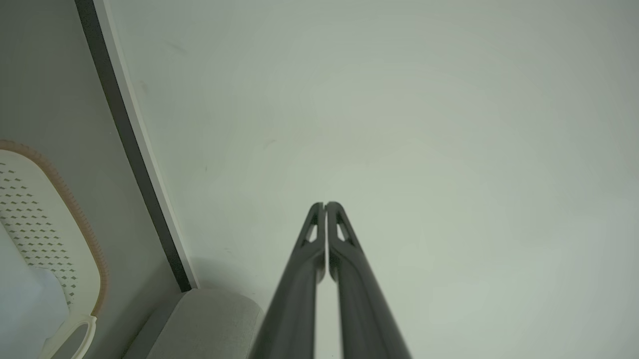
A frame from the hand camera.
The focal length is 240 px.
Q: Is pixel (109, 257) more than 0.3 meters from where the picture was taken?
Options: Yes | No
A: Yes
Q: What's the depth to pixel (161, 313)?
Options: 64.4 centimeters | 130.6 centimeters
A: 64.4 centimeters
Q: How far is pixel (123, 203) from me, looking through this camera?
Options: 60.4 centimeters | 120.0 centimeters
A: 60.4 centimeters
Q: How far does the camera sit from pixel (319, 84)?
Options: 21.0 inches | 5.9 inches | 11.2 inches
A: 21.0 inches
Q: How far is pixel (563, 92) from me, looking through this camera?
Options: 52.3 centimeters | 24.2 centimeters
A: 52.3 centimeters
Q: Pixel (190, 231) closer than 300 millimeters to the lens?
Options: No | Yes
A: No
